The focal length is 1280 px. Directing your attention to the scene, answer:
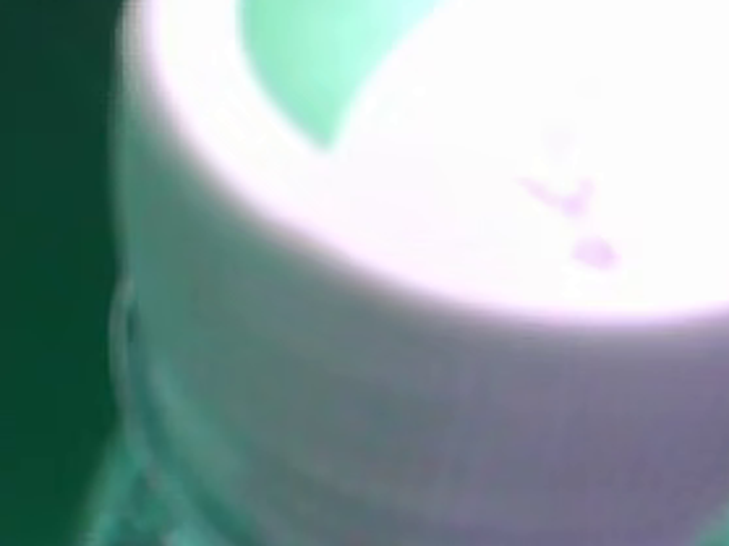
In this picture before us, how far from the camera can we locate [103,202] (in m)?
0.475

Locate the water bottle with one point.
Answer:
(523, 317)

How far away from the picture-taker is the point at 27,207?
0.476 meters

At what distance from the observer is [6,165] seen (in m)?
0.489

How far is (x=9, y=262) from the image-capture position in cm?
46.1

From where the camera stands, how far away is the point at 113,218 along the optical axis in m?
0.471

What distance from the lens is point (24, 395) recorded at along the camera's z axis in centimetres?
42.7

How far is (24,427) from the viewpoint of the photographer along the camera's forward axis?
42.0 centimetres
